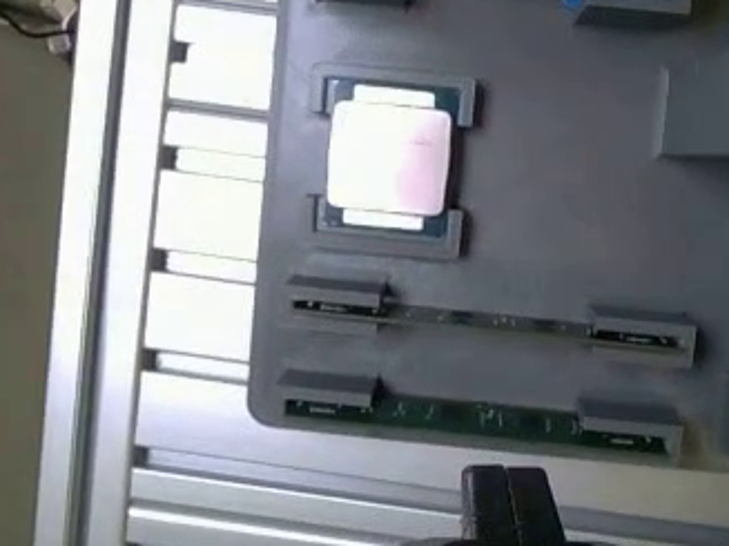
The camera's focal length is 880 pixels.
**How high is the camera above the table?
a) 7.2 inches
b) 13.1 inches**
b

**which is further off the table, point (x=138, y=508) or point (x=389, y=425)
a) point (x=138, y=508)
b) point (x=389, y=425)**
b

